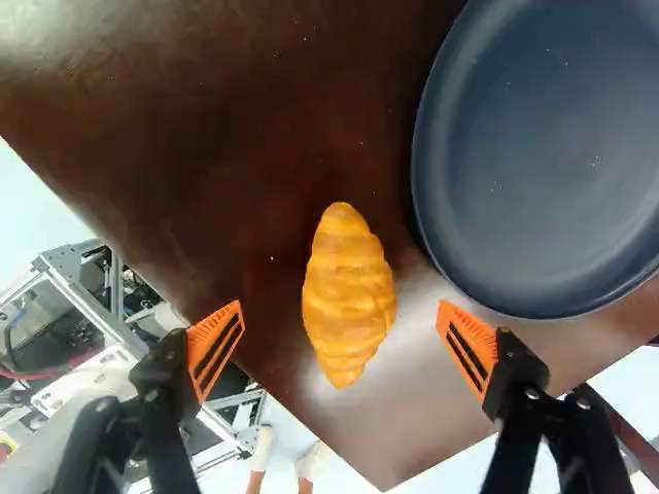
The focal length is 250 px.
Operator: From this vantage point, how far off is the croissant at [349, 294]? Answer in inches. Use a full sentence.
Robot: The range from the camera to the croissant at [349, 294] is 6.1 in.
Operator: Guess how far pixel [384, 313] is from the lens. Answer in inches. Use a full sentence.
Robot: Pixel [384, 313] sits 6.5 in from the camera.
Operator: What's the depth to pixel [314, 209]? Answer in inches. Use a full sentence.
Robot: The depth of pixel [314, 209] is 7.1 in.
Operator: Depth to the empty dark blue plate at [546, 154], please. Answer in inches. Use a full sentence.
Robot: The camera depth at the empty dark blue plate at [546, 154] is 7.0 in.
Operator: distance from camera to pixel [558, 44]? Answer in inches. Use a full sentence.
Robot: From where the picture was taken, pixel [558, 44] is about 6.1 in away.
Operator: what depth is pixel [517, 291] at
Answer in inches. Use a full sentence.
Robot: Measured from the camera, pixel [517, 291] is 8.1 in away.
